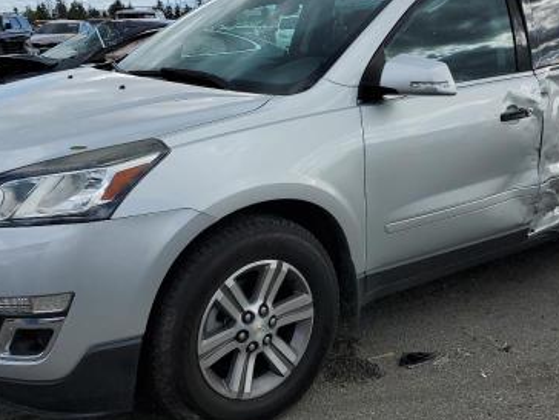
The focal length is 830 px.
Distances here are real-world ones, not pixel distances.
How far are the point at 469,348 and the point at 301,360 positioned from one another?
1.00 meters

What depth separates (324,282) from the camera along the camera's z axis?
3.14 m

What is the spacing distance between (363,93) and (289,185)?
1.81ft

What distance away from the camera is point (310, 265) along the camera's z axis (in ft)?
10.1

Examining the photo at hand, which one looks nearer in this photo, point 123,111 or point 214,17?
point 123,111

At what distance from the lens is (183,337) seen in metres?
2.79

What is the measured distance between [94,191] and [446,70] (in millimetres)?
1407

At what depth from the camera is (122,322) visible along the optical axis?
8.80 ft

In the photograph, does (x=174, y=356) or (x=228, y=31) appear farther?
(x=228, y=31)

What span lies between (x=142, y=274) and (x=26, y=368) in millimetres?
463

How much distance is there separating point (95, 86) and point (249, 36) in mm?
734

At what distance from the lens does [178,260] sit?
280 centimetres

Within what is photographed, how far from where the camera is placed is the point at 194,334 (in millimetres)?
2815

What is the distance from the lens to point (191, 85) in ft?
11.4

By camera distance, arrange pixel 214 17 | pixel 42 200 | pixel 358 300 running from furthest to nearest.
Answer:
pixel 214 17, pixel 358 300, pixel 42 200

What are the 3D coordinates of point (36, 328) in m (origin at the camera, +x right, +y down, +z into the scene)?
(-0.76, 0.37, 2.63)

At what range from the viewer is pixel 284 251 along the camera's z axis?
2.99 m

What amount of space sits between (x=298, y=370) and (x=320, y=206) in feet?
2.05

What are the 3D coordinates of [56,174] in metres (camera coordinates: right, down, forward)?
(-0.72, -0.11, 2.68)

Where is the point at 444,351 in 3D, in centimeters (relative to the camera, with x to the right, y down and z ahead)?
(75, 64, 376)

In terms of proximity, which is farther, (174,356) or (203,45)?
(203,45)

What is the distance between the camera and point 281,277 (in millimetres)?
3039

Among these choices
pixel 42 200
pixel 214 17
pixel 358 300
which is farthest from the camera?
pixel 214 17
